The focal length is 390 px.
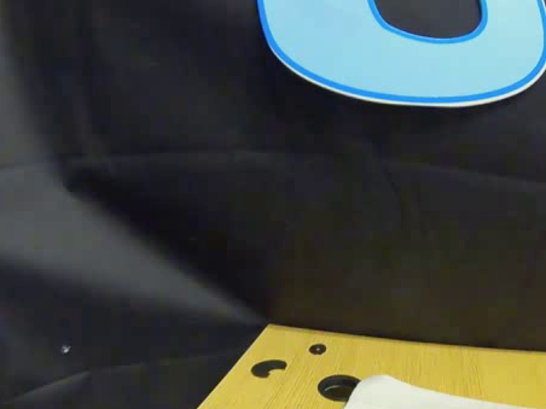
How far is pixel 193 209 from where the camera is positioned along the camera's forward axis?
46.4cm

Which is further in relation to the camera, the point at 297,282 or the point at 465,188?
the point at 297,282

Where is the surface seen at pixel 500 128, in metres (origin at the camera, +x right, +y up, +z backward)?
(0.214, 0.095, -0.320)

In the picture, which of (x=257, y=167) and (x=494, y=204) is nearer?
(x=494, y=204)

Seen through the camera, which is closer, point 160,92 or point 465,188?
point 465,188

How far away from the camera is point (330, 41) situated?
339mm

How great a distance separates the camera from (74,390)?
0.454 metres

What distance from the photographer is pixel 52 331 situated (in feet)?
1.516

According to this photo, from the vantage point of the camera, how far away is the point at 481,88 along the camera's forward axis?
12.08 inches

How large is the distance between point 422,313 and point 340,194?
7.95 inches

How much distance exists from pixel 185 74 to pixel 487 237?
37.8 cm

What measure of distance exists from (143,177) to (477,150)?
375mm

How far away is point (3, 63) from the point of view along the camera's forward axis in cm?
43.5

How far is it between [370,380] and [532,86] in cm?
39.5

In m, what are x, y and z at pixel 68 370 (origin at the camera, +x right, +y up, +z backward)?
(-0.308, -0.264, -0.463)

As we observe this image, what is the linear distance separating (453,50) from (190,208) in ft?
1.158

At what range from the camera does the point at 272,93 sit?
381 millimetres

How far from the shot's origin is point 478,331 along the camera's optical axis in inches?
16.73

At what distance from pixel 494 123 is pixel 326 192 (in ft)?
0.633

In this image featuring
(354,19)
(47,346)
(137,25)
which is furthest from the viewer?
(47,346)

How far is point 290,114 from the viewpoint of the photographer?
15.12 inches

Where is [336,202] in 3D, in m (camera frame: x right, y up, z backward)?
(0.067, 0.004, -0.410)

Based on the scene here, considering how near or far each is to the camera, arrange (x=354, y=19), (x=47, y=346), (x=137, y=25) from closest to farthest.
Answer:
(x=354, y=19), (x=137, y=25), (x=47, y=346)
